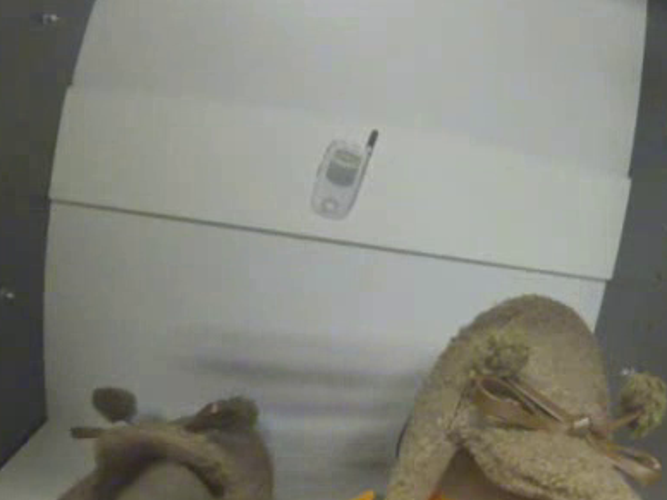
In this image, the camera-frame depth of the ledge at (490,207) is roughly 12 in.
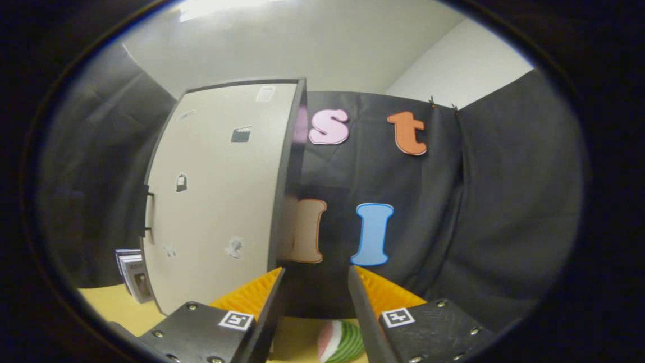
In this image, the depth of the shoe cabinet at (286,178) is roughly 14 in.
